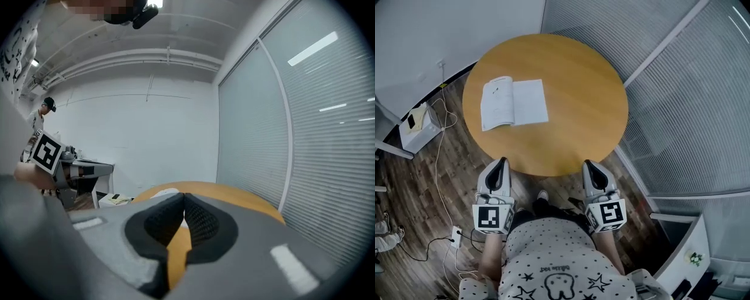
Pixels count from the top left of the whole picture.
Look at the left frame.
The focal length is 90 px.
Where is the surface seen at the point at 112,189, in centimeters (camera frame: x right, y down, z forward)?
(-149.5, 80.0, 146.3)

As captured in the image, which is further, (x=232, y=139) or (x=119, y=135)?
(x=119, y=135)

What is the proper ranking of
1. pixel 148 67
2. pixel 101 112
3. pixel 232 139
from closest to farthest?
pixel 232 139, pixel 101 112, pixel 148 67

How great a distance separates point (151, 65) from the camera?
1583 mm

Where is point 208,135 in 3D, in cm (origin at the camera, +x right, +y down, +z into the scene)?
(41.5, -28.1, 178.0)

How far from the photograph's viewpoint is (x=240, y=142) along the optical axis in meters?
1.025

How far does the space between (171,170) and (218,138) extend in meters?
1.015

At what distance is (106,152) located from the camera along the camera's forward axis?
146.4 centimetres

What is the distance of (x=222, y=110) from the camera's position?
56.37 inches

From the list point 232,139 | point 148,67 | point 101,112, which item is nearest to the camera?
point 232,139

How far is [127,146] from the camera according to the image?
1544 millimetres

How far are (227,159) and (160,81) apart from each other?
199.4cm

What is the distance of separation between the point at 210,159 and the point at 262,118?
1209mm

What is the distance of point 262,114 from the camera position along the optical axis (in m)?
0.710

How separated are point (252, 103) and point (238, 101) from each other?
0.877ft

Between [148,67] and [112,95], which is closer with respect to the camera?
[112,95]

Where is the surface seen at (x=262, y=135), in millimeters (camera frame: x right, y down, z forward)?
(698, -136, 716)

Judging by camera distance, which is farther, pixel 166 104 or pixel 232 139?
pixel 166 104

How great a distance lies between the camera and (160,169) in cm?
165.0

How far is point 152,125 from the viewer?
1617 millimetres

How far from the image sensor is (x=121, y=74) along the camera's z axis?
145.9 centimetres

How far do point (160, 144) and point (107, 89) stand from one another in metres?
1.783

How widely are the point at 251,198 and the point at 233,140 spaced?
737mm
